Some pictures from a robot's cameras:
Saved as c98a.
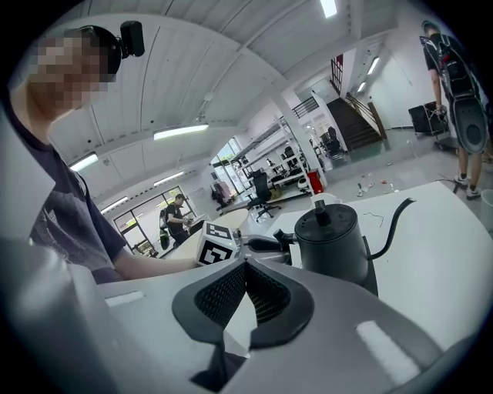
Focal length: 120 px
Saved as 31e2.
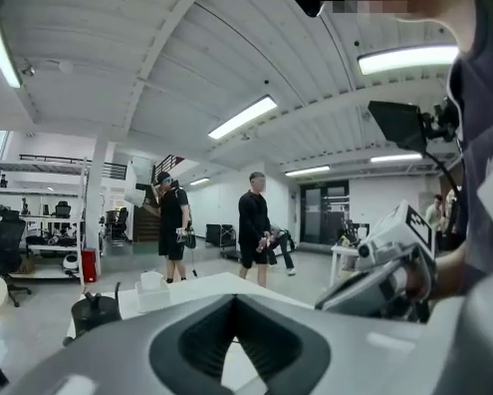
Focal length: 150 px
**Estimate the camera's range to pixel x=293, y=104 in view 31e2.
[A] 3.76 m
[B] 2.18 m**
B

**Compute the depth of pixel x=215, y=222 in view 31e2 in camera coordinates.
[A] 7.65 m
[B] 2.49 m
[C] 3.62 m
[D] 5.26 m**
D

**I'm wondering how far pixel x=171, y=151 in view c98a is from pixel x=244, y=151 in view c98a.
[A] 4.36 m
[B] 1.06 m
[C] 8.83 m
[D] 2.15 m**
D

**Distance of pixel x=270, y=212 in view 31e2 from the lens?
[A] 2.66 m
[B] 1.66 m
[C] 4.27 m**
C

